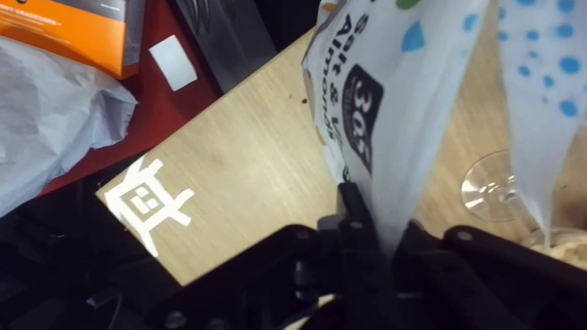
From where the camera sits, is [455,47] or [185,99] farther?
[185,99]

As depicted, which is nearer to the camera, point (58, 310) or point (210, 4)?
point (210, 4)

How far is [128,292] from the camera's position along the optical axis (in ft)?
4.113

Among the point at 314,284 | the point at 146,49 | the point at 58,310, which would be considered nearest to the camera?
the point at 314,284

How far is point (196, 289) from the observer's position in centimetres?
9.4

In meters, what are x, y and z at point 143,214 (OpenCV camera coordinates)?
(-0.181, 0.060, 0.458)

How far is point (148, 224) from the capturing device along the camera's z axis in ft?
1.523

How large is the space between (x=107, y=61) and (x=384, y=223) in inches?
20.23

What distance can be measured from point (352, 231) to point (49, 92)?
50.7cm

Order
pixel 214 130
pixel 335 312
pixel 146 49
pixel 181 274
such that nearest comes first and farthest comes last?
1. pixel 335 312
2. pixel 214 130
3. pixel 181 274
4. pixel 146 49

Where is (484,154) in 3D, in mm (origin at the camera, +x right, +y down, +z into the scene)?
(185, -10, 374)

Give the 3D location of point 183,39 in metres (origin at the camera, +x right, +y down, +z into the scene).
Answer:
(-0.160, -0.182, 0.552)

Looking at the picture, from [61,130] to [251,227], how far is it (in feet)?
0.905

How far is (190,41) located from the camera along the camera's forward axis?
565 millimetres

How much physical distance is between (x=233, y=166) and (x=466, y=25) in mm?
336

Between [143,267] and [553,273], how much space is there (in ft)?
4.532

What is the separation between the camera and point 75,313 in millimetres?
1045

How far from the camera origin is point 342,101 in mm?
149

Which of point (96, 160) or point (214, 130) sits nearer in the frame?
point (214, 130)

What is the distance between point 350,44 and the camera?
146 millimetres

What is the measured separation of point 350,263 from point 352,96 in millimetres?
66

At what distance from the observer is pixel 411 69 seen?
112 millimetres

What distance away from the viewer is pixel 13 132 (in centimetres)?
46.7
